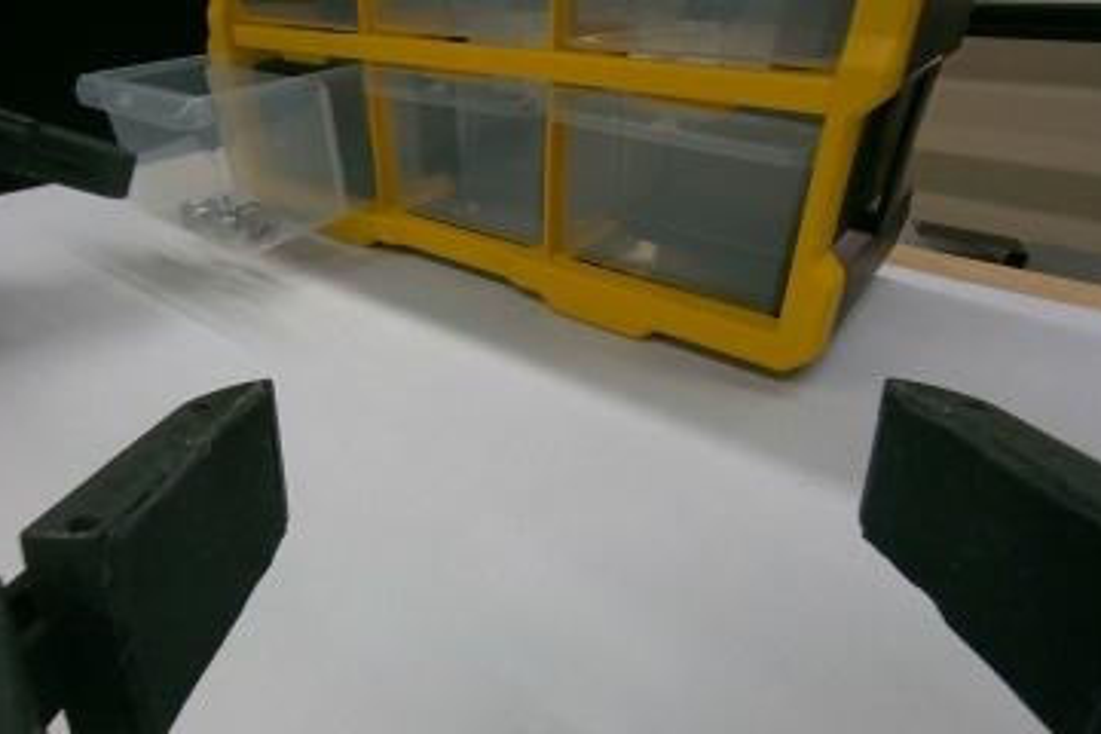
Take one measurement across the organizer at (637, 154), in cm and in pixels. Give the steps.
Actual size ≈ 31.3 cm
Opposite edges: (233, 186), (903, 186)
Size in pixels = 903 − 233 = 670 px
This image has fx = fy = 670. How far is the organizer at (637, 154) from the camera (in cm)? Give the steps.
Depth = focal length × actual size ÷ size in pixels = 670 × 31.3 ÷ 670 = 31.3 cm
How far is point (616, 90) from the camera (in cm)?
27.0
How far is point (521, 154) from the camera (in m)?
0.324
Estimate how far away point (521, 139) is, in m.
0.319
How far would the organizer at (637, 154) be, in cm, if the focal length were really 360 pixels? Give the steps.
Depth = focal length × actual size ÷ size in pixels = 360 × 31.3 ÷ 670 = 16.8 cm
